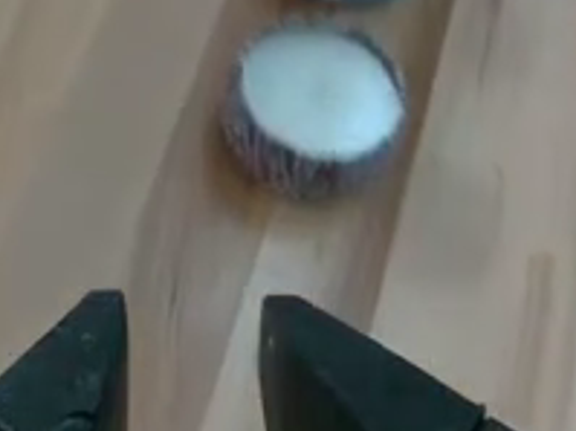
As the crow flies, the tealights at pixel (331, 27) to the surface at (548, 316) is 0.129 meters.
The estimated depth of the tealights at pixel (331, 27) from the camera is 0.357 meters.
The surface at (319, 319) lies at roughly 0.099 meters from the camera.
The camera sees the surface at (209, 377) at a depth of 0.314 meters.
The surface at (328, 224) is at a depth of 0.347 meters.
